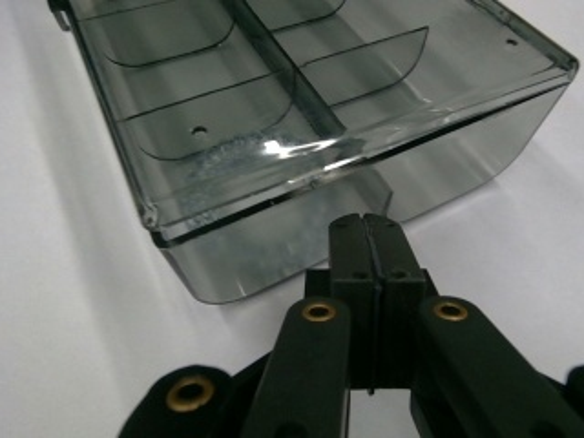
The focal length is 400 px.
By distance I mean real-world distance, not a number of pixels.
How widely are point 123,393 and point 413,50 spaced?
15.9cm

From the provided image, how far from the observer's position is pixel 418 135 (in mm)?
96

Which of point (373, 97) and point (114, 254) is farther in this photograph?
point (373, 97)

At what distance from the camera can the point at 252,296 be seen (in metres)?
0.125

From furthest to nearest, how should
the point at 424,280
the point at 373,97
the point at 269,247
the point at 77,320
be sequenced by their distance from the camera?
1. the point at 373,97
2. the point at 77,320
3. the point at 269,247
4. the point at 424,280

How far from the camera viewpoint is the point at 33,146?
0.159 m

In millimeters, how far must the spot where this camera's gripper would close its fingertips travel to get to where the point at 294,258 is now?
19

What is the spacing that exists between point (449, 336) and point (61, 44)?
0.210m

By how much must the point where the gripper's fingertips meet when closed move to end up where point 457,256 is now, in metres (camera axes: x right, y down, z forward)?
(0.037, 0.004, 0.020)

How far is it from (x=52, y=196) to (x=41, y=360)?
5.8cm

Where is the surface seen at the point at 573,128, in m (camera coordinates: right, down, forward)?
(0.124, -0.040, 0.163)

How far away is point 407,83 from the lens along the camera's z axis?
0.556 ft

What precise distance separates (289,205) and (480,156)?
0.069m

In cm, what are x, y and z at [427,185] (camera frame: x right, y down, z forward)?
(4.2, -1.0, 11.9)

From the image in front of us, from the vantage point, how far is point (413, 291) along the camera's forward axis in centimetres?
7.3

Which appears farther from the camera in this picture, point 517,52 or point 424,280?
point 517,52

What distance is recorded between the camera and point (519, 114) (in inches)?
4.26

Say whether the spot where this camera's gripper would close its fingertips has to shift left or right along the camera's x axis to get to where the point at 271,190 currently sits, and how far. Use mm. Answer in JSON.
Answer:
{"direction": "left", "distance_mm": 23}

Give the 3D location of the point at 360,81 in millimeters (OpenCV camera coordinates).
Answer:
(28, -56, 160)

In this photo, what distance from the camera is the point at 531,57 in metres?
0.116

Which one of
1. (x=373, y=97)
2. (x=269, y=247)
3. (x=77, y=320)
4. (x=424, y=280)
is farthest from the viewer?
(x=373, y=97)

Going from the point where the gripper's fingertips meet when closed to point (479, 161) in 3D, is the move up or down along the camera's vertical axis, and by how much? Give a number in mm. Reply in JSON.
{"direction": "up", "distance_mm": 27}

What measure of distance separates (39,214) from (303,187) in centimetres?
10.4

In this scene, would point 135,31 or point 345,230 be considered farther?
point 135,31

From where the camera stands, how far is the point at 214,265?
9.6cm

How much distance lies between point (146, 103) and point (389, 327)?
0.454 feet

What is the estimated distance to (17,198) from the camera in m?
0.147
